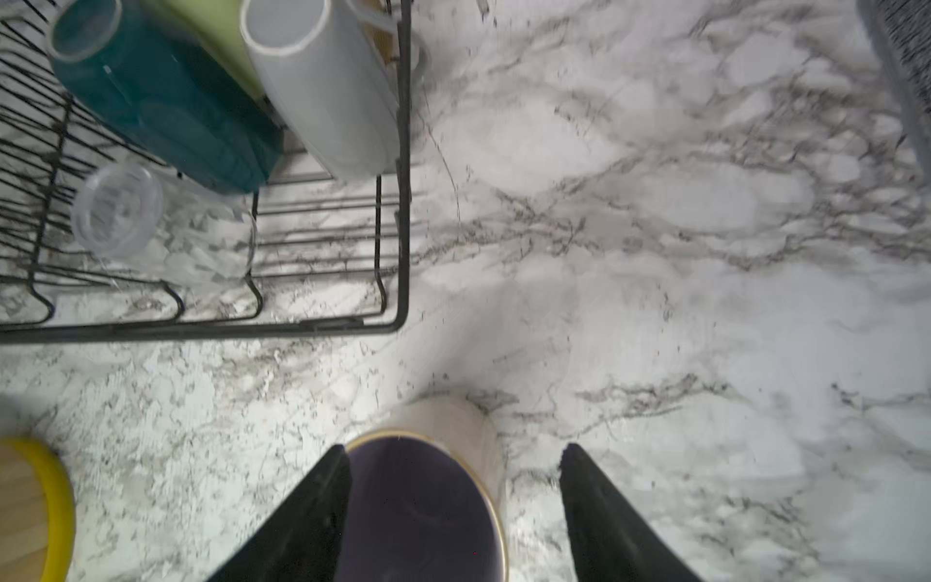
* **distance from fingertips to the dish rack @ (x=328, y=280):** 21.8cm
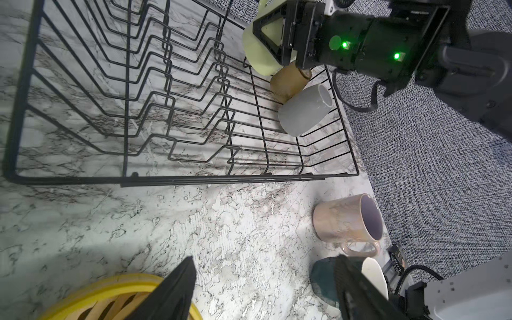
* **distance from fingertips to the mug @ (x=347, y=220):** 30.4cm
